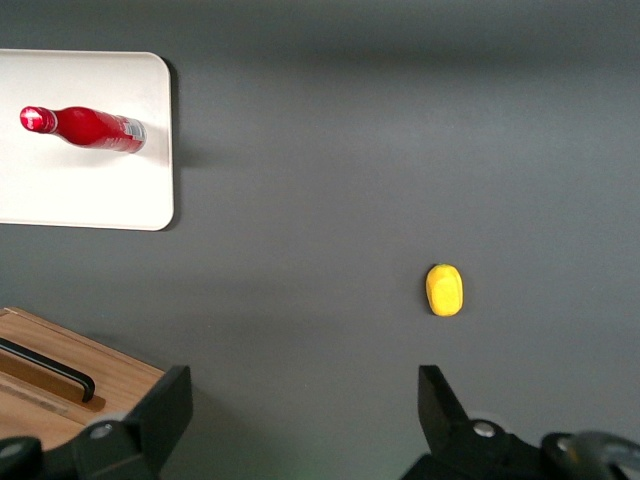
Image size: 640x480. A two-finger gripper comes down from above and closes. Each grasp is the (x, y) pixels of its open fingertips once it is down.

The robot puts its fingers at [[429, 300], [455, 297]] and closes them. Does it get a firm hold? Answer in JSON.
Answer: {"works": false, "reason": "too_narrow"}

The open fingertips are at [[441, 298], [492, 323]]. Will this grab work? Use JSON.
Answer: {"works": false, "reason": "finger_hits_object"}

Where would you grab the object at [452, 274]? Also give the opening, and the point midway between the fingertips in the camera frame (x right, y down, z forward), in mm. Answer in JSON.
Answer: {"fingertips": [[418, 287], [465, 286]], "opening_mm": 70, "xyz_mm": [179, 72, 588]}

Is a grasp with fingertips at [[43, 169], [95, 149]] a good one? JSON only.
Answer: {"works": false, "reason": "misses"}

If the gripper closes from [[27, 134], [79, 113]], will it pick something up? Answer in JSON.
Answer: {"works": true}

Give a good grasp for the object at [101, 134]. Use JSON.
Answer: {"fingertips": [[59, 145], [62, 102]]}

